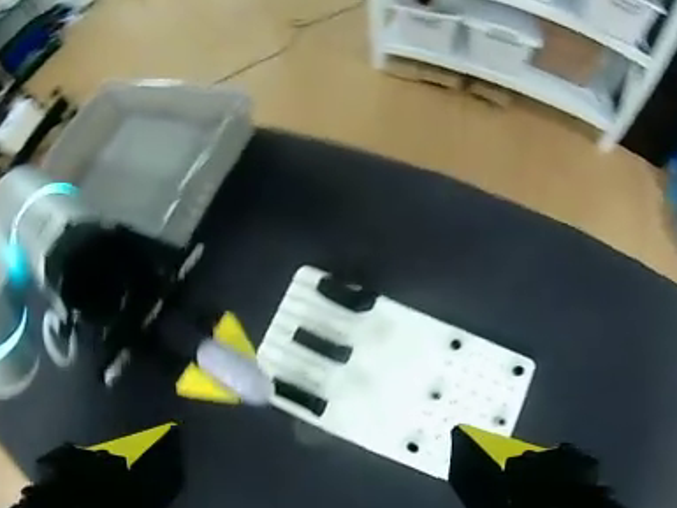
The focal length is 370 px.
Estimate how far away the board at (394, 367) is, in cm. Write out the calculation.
True size: about 16.1 cm
Endpoints: (361, 448), (418, 312)
Size in the image = sqrt((418 - 361)^2 + (448 - 312)^2) = 147 px
Distance = focal length * true size / size in the image = 370 * 16.1 / 147 = 40.5 cm
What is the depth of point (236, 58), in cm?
168.9
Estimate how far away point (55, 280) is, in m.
0.20
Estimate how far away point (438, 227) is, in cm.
44.0
